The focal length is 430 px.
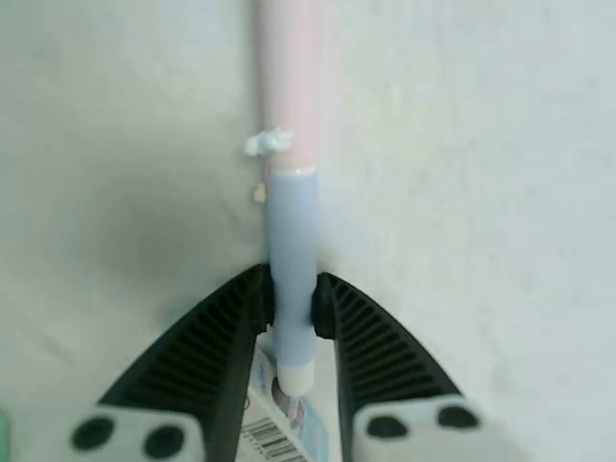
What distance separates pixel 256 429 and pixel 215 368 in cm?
6.5

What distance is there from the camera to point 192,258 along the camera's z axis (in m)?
0.14

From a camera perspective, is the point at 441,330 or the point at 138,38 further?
the point at 441,330

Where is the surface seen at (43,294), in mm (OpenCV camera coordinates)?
(-87, 20, 138)

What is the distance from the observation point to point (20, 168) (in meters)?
0.12

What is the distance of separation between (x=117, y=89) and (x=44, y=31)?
20 millimetres

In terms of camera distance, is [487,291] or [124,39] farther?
[487,291]

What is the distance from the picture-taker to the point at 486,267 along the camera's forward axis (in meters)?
0.15

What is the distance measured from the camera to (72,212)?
12.6 centimetres

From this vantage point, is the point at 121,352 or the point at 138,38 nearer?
the point at 138,38

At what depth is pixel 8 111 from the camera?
110 millimetres

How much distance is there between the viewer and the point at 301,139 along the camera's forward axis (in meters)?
0.12

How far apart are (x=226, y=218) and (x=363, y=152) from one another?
0.05 meters

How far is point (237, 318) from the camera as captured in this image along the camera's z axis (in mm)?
110

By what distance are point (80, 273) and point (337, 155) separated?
0.287 feet

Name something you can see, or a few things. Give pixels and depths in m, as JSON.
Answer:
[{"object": "pen", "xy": [290, 144], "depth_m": 0.118}]

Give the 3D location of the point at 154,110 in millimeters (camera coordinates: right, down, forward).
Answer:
(-42, -32, 113)

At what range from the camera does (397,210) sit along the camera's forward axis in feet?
0.46
